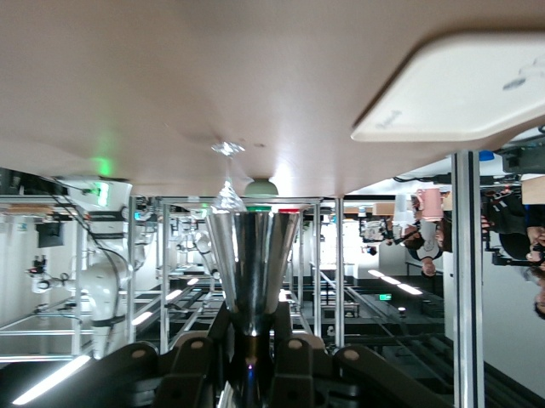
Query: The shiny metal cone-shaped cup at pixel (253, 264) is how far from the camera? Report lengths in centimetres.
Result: About 12.7 centimeters.
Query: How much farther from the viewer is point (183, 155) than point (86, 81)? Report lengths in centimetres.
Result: About 40.4 centimeters.
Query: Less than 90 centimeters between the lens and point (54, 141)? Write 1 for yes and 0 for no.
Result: 1
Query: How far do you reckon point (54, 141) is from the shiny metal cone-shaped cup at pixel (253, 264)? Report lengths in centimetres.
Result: About 65.0 centimeters.
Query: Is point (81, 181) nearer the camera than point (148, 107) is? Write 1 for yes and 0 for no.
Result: 0
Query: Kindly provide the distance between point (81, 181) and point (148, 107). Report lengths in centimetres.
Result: About 82.2 centimeters.
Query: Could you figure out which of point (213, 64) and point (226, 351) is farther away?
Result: Point (213, 64).
